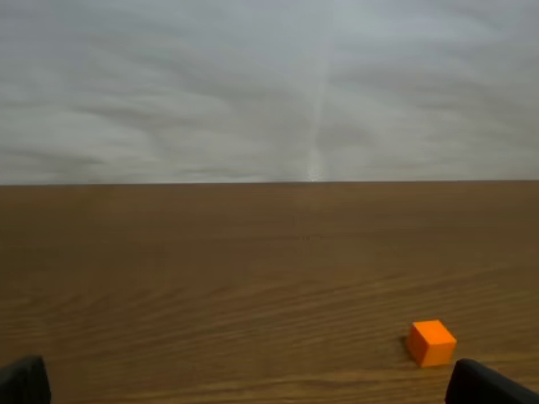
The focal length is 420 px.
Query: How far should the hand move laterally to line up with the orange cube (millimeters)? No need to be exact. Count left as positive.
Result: -140
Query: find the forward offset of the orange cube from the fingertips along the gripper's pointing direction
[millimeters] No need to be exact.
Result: 201
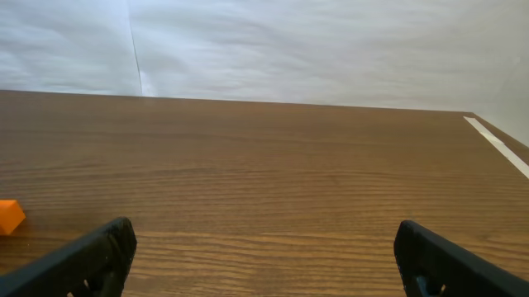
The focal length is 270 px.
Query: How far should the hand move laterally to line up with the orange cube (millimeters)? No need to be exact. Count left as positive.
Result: 273
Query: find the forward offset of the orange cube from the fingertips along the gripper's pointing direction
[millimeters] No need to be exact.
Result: 145
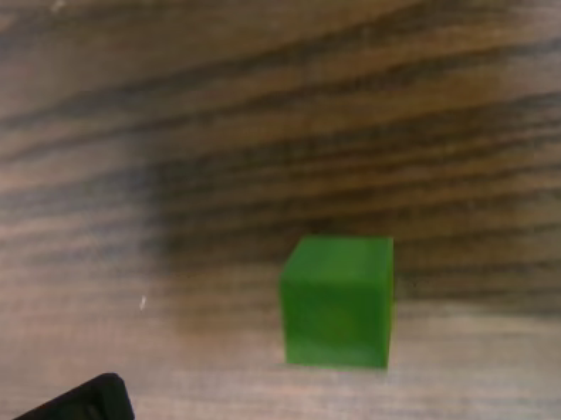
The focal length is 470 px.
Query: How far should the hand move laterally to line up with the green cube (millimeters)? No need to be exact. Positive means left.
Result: 3
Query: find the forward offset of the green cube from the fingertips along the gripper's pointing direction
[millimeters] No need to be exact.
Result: 24
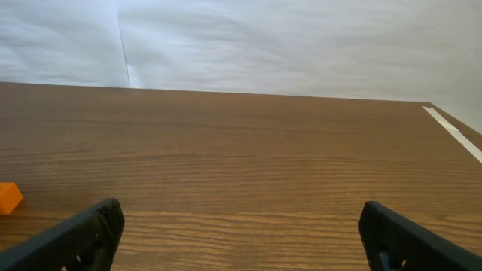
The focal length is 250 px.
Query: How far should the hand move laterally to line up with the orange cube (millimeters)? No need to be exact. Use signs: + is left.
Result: 273
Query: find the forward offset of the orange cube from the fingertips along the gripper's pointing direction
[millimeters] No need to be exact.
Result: 147
